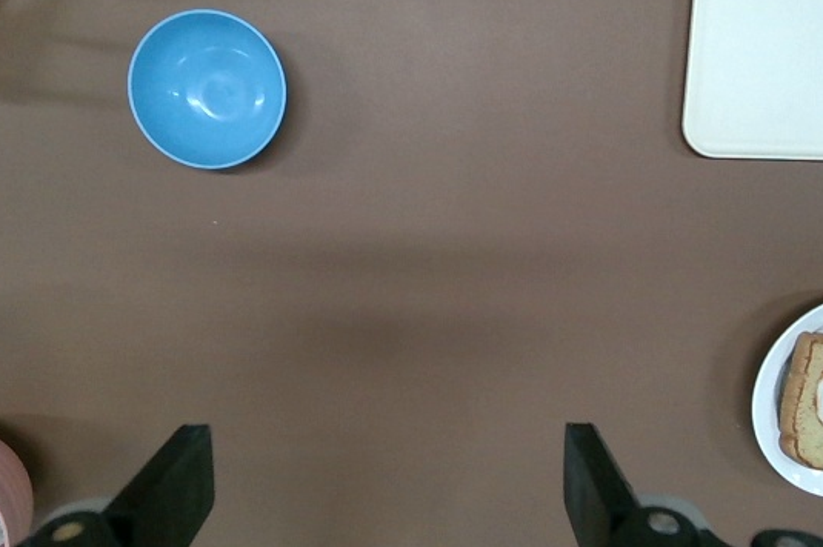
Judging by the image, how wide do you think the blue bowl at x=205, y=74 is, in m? 0.132
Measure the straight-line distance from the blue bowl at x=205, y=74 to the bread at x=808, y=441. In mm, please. 683
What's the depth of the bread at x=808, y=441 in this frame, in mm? 588
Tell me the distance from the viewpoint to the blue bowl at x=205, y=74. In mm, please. 540
